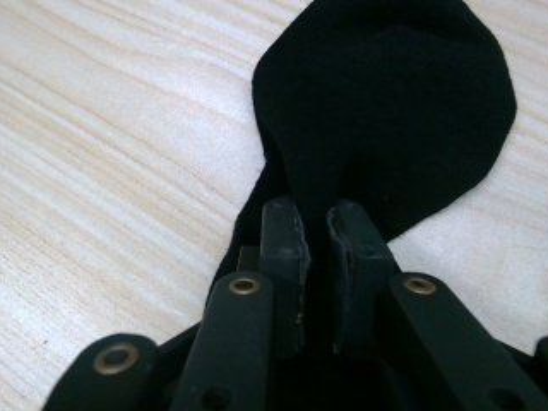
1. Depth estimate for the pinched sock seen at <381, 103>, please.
Roughly 11.3 centimeters.
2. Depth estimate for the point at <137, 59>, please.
Roughly 14.4 centimeters.
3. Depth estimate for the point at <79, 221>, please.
Roughly 12.3 centimeters.
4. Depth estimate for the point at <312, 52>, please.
Roughly 12.3 centimeters.
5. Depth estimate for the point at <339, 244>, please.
Roughly 7.9 centimeters.
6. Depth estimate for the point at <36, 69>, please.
Roughly 14.4 centimeters.
